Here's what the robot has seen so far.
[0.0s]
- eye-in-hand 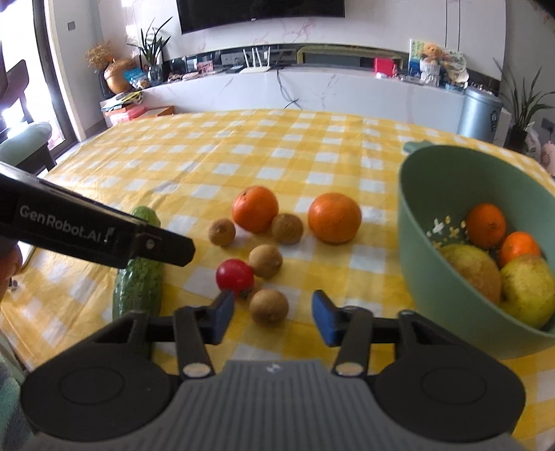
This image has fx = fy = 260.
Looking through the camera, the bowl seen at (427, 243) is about 0.113 meters away.
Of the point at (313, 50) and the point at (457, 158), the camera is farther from the point at (313, 50).
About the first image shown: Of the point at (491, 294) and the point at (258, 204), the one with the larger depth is the point at (258, 204).
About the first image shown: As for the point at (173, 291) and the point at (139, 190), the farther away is the point at (139, 190).
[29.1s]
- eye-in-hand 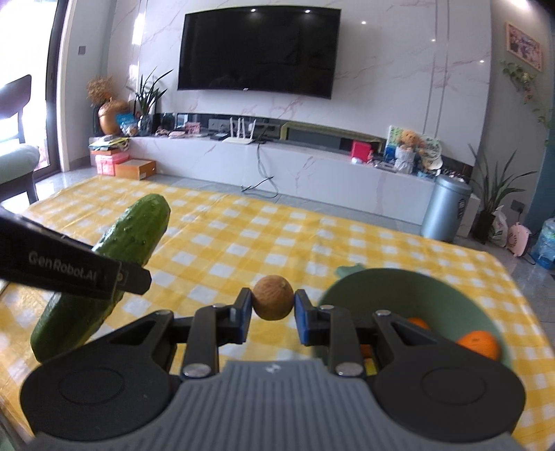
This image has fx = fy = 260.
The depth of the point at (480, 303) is 0.324 meters.
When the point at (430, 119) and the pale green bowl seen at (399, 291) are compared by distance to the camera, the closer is the pale green bowl seen at (399, 291).
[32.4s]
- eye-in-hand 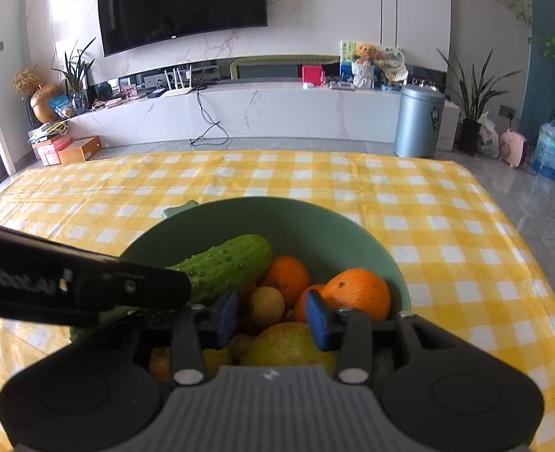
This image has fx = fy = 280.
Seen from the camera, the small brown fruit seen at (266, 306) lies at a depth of 0.190 meters.
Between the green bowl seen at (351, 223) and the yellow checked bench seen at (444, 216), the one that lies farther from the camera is the yellow checked bench.
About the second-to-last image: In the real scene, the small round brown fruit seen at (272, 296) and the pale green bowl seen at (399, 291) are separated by 0.184 meters, point to point.
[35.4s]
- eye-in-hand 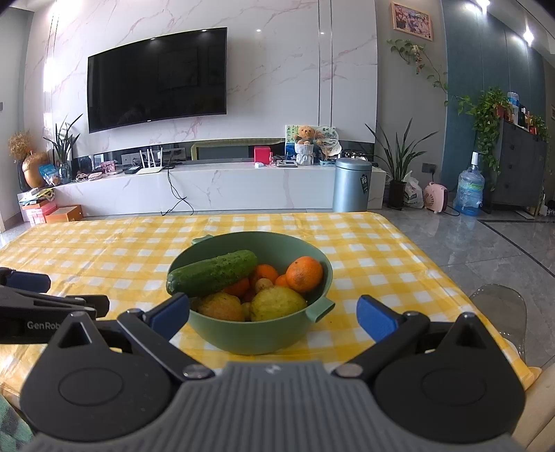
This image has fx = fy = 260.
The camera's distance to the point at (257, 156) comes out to 1.916 meters.
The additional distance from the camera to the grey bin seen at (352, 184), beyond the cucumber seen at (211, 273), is 1.342 meters.
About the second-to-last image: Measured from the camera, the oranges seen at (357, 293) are 0.156 meters away.
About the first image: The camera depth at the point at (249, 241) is 0.238 meters.
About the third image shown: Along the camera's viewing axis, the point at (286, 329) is 0.163 meters out.
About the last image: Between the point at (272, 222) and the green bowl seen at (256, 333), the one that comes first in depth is the green bowl seen at (256, 333).
